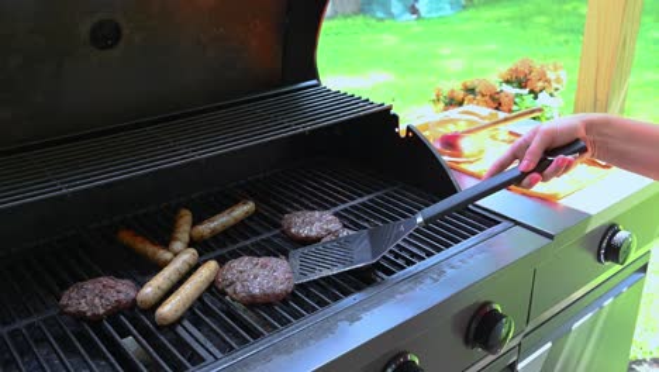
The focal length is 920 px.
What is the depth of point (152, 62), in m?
1.293
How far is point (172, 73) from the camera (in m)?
1.321
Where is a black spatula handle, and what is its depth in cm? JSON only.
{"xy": [496, 183], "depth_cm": 118.2}
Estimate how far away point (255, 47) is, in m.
1.416
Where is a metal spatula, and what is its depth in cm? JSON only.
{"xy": [399, 230], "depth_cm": 115.9}
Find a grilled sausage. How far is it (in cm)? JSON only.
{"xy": [186, 293], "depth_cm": 109.3}
